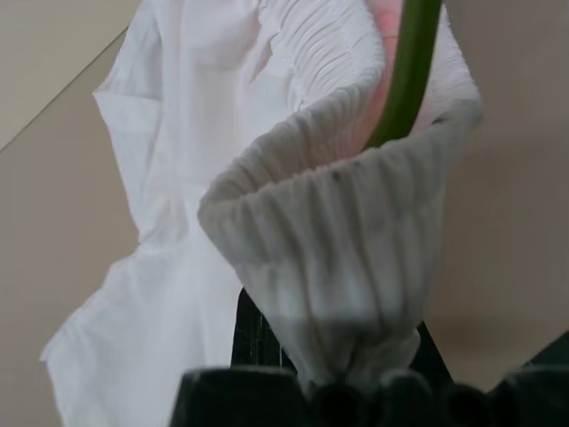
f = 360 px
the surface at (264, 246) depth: 8.1 cm
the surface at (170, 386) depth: 21.3 cm
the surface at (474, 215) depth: 20.7 cm
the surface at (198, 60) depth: 21.0 cm
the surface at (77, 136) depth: 34.1 cm
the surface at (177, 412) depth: 4.8 cm
